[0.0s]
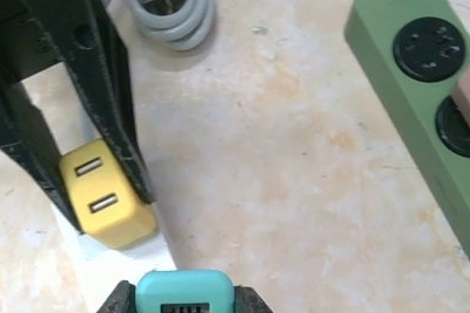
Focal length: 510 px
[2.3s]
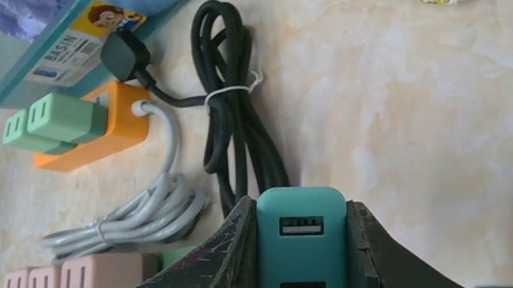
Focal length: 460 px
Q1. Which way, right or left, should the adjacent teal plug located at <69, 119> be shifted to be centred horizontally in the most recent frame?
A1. right

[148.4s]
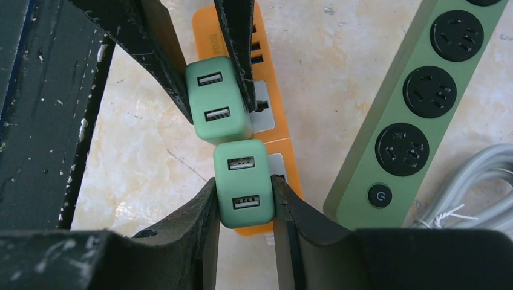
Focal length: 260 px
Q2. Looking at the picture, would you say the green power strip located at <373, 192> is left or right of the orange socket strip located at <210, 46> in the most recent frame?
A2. right

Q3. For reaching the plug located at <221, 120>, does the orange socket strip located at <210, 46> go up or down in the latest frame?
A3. down

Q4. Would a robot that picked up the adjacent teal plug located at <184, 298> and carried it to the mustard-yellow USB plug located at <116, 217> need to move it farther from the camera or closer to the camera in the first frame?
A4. farther

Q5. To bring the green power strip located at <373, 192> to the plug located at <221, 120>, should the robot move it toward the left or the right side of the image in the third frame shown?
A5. left

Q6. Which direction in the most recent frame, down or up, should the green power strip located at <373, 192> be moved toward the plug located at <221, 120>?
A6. up

